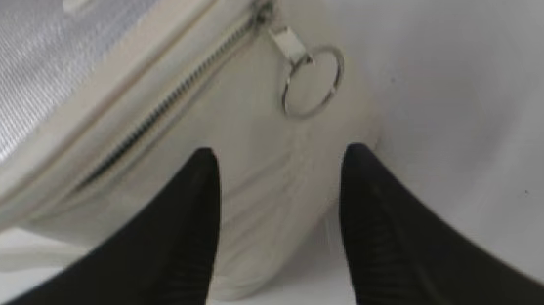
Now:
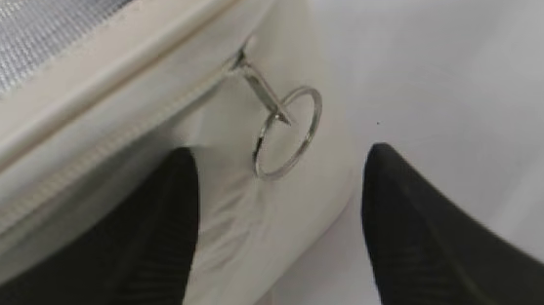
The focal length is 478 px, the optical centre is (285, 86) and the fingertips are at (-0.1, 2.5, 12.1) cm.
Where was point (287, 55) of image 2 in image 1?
[303, 19]
